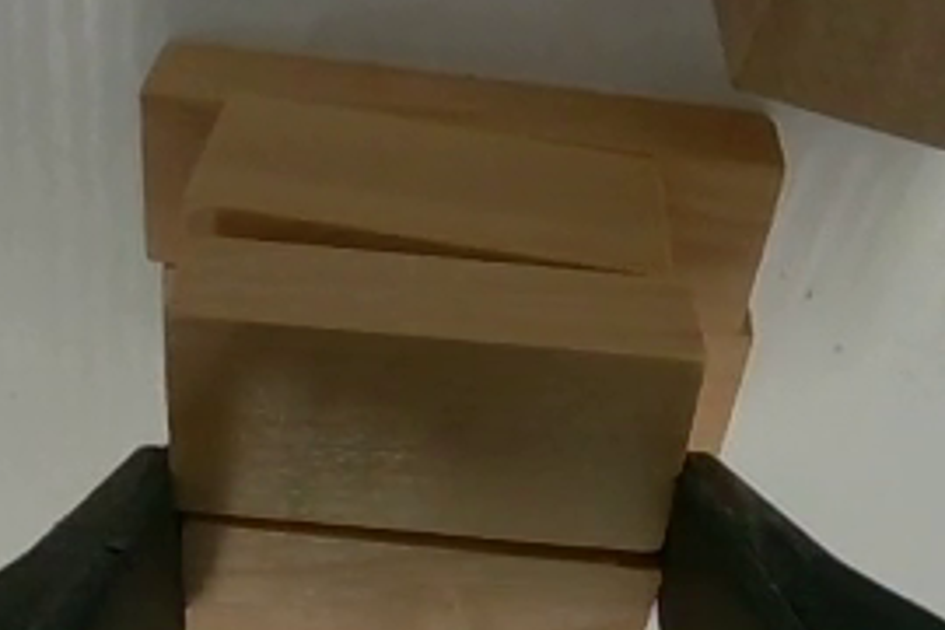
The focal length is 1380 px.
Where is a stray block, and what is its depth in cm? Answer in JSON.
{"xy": [351, 386], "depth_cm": 12.9}
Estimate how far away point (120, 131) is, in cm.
17.6
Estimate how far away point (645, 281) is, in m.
0.134
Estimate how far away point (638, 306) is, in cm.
13.1
